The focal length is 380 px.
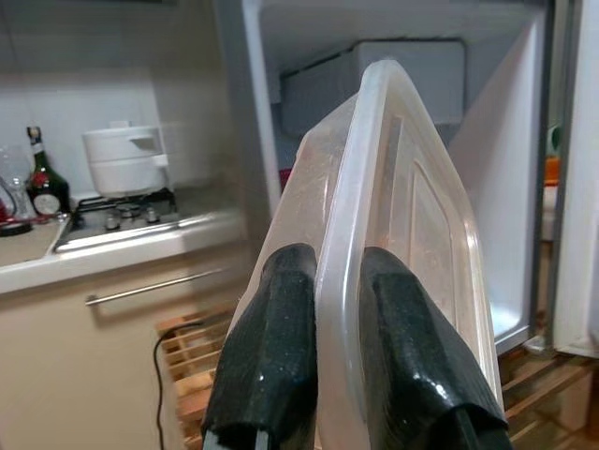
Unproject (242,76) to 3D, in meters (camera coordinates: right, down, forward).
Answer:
(-0.049, -0.124, 0.318)

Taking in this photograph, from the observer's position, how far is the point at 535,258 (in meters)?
0.52

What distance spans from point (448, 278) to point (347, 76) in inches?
14.06

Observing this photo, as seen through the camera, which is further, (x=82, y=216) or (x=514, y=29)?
(x=82, y=216)

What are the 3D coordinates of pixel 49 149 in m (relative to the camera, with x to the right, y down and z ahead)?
(-0.707, -0.212, 1.063)

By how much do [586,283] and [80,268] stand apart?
2.486 ft

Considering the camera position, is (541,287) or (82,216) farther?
(82,216)

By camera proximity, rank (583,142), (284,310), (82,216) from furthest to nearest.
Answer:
(82,216), (583,142), (284,310)

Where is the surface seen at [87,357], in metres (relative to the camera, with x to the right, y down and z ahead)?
(-0.393, 0.243, 0.698)

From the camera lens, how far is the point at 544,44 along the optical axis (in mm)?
457

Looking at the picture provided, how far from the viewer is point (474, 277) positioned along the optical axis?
21.3cm

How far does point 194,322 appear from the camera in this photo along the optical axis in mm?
729

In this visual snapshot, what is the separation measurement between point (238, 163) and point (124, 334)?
0.54 metres

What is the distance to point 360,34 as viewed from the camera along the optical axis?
0.43 metres

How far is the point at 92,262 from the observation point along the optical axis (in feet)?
2.17

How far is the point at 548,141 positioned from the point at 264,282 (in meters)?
0.53

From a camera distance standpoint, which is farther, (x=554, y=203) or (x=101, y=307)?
(x=101, y=307)

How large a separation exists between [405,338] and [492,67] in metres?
0.56

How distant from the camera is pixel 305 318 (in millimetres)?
67

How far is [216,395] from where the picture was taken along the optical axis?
0.197 feet

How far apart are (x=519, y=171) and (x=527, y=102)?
88 mm

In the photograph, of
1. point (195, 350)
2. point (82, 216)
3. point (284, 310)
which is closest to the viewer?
point (284, 310)

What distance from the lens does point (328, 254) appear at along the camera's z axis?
86 millimetres
